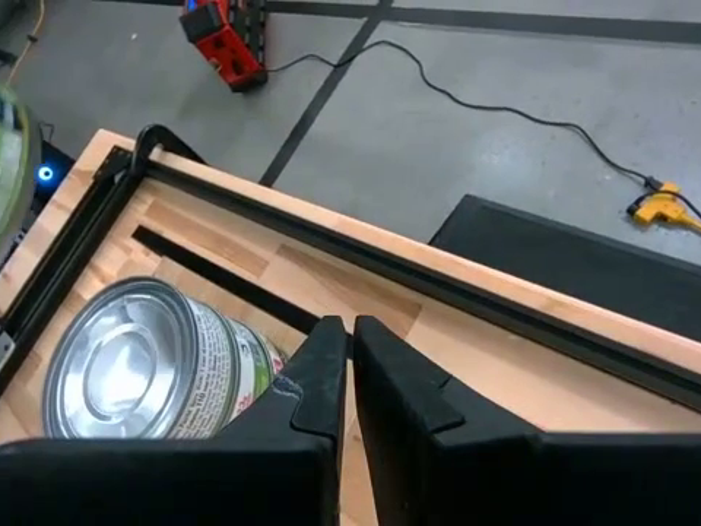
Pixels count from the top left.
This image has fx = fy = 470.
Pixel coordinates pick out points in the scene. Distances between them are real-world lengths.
Query: So how far is point column 406, row 100 from point column 260, row 254?
Result: About 132.6 cm, straight-line.
Query: Depth estimate for point column 406, row 100, please.
Result: Maybe 167.9 cm.
Query: Where along the depth axis is point column 31, row 323, counting from the camera?
Result: It's about 60.2 cm away.
Query: How far is point column 161, row 89 from me, looking through this camera?
Result: Approximately 238.5 cm.
Query: camera to point column 538, row 82 distance pls
Result: That's 150.6 cm.
Query: Compute the depth of point column 260, row 254 in camera coordinates.
Result: Point column 260, row 254 sits about 51.4 cm away.
Query: need distance point column 102, row 380 to point column 161, row 89
Result: They're about 254.3 cm apart.
Query: Depth of point column 102, row 380 from the viewer?
Result: Roughly 19.7 cm from the viewpoint.
